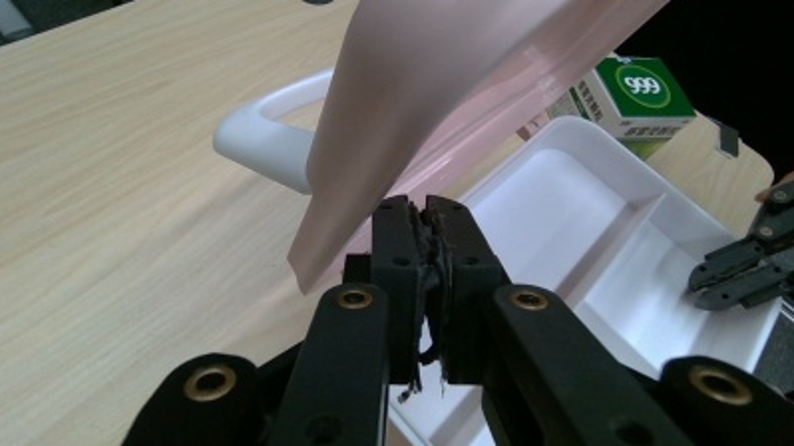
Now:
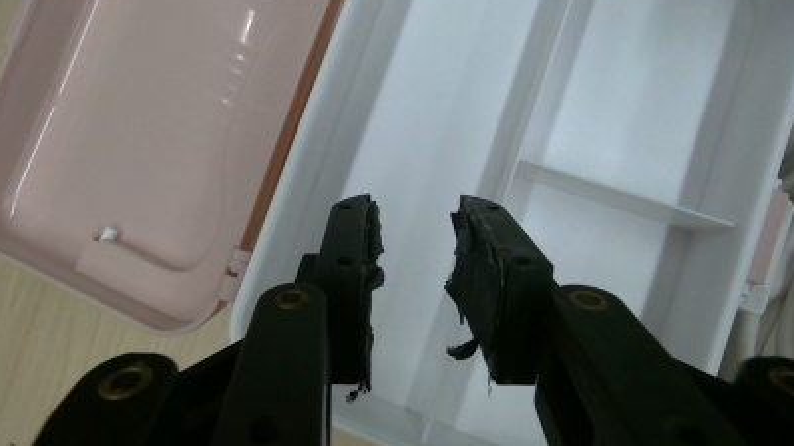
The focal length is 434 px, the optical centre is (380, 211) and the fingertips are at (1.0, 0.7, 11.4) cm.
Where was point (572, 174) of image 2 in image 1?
[603, 318]
